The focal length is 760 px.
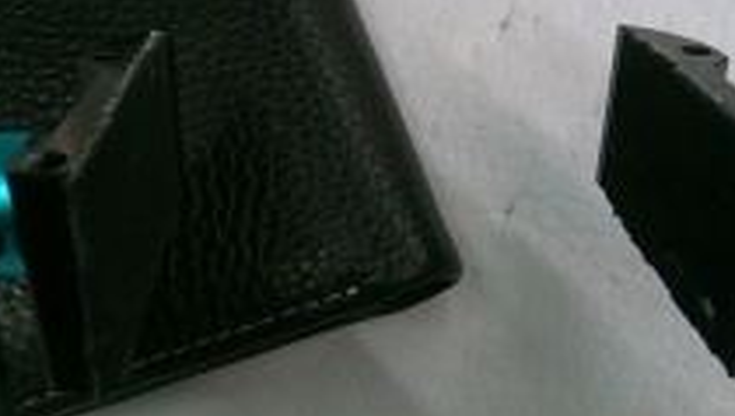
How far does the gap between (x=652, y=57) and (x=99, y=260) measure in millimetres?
64

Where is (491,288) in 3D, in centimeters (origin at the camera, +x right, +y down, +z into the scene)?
(1.8, 1.2, 11.6)

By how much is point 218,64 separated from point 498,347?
6.0 cm

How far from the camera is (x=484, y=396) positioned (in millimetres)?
112

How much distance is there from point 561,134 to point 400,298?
0.04 meters

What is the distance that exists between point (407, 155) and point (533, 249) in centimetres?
2.4

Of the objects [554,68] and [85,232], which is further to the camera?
[554,68]

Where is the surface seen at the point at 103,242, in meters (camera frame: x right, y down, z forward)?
(-0.026, 0.003, 0.074)

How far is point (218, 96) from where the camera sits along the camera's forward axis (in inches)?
4.57

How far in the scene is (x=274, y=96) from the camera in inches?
4.53

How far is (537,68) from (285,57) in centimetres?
4.2

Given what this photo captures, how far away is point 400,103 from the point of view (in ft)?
0.41

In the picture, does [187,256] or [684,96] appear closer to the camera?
[684,96]

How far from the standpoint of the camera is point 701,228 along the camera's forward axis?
8.3 cm

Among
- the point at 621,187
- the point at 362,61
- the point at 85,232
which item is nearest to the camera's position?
the point at 85,232

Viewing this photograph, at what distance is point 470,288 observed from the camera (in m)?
0.12

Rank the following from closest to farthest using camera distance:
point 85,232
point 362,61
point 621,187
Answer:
1. point 85,232
2. point 621,187
3. point 362,61

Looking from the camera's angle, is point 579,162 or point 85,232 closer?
point 85,232

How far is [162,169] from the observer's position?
0.09 metres

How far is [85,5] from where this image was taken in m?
0.12

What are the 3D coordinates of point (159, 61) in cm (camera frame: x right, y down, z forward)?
(-2.5, -1.8, 9.0)

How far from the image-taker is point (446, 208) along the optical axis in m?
0.12

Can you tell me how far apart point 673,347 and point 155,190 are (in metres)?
0.08
